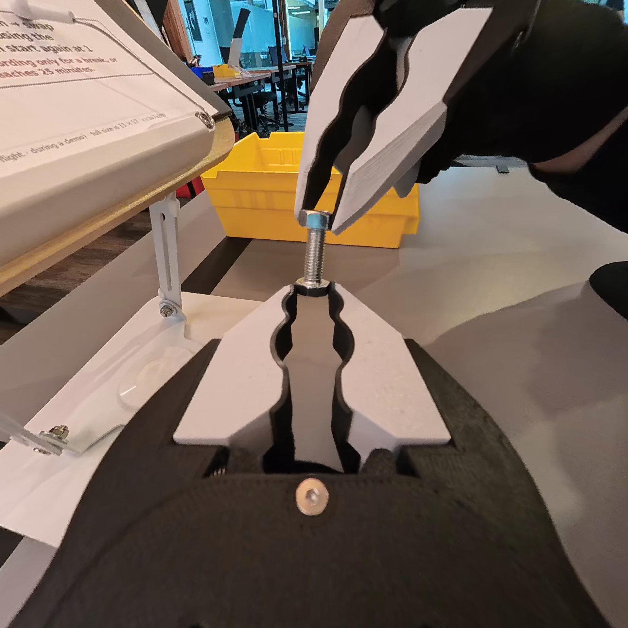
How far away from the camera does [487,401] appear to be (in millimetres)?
212

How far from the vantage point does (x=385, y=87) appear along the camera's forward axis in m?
0.144

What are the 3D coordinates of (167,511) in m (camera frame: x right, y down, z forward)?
(-0.026, 0.035, 0.047)

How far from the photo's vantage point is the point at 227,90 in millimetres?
2694

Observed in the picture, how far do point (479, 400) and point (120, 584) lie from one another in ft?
0.784

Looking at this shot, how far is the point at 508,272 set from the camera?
0.325 m

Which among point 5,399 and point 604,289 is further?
point 604,289

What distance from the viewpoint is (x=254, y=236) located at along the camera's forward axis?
40.8 centimetres

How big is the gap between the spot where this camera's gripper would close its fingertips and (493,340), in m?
0.204

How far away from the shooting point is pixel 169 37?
2985 mm

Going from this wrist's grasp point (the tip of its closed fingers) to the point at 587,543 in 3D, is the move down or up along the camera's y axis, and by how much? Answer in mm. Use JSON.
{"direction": "down", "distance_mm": 146}

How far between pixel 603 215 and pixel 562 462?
0.205 meters

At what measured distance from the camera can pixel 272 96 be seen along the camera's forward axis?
3.688 meters

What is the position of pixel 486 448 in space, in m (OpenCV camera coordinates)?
(0.040, 0.031, 0.061)

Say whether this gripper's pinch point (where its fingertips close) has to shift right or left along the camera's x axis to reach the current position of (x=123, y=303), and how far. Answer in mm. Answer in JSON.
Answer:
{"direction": "left", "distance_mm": 231}

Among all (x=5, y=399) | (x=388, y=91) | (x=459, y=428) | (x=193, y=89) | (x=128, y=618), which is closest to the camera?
(x=128, y=618)

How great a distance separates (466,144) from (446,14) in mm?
80

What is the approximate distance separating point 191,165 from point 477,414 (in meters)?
0.202

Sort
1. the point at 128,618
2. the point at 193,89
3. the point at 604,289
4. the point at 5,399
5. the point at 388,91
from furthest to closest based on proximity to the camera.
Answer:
the point at 604,289 > the point at 5,399 > the point at 193,89 > the point at 388,91 > the point at 128,618

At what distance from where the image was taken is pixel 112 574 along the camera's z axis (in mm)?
40

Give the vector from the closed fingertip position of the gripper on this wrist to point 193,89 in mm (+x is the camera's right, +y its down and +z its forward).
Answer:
(-91, -154, 47)

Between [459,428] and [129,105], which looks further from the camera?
[129,105]

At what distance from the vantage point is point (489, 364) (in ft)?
0.773

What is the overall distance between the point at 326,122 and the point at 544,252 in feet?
1.228

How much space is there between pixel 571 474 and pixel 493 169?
627 millimetres

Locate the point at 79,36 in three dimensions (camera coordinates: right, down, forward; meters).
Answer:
(-0.136, -0.161, 0.153)

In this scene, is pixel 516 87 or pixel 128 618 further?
pixel 516 87
